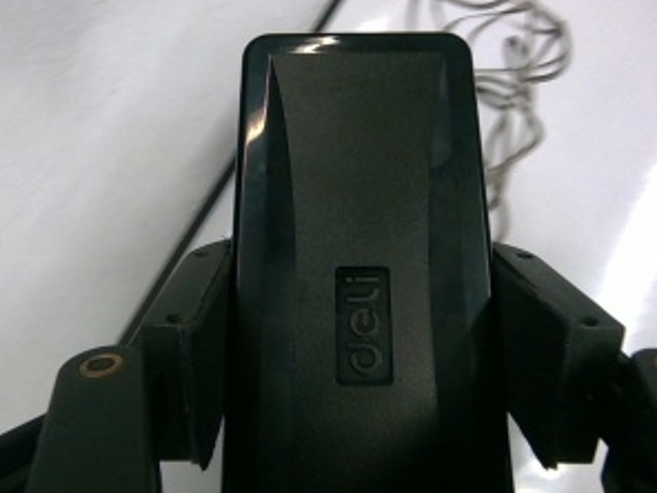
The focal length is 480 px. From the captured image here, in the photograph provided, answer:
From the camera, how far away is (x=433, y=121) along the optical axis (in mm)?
88

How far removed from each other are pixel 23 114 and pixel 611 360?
0.17 m

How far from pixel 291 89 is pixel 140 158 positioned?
7.1 cm

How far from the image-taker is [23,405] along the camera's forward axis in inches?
4.95

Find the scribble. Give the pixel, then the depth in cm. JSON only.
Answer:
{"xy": [511, 78], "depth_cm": 13.5}

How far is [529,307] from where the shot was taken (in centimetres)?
7.4

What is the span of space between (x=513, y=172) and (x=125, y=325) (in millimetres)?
112

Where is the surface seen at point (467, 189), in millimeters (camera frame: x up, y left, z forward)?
(10, -24, 86)

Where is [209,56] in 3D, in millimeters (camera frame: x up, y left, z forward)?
(59, 37, 148)

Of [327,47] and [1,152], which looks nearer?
[327,47]

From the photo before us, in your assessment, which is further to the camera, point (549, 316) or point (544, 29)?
point (544, 29)

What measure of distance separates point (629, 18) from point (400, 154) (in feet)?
0.33

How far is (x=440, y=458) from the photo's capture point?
0.07 meters

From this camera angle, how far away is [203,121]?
14.3 cm

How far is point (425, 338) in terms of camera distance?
79 millimetres

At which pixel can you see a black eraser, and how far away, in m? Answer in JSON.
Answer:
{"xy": [362, 256], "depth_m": 0.082}

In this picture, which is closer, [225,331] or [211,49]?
[225,331]

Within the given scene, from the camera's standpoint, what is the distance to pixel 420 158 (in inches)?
3.41

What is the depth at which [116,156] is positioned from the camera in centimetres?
14.2
